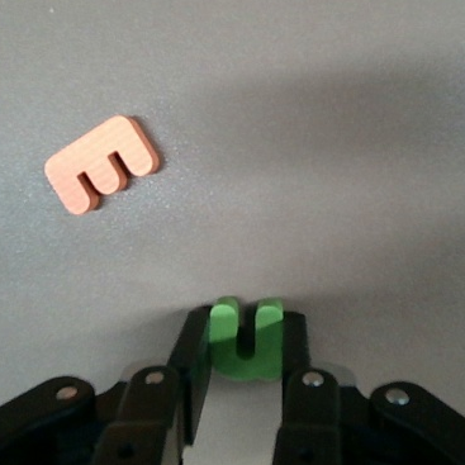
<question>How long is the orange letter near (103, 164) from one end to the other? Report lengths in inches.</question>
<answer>1.3 inches</answer>
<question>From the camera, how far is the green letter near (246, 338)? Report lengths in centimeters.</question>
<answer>15.9 centimeters</answer>
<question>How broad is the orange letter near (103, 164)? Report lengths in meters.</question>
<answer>0.020 meters</answer>
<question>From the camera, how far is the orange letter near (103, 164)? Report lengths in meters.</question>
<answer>0.152 meters</answer>
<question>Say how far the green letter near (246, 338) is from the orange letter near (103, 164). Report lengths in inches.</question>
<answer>2.8 inches</answer>
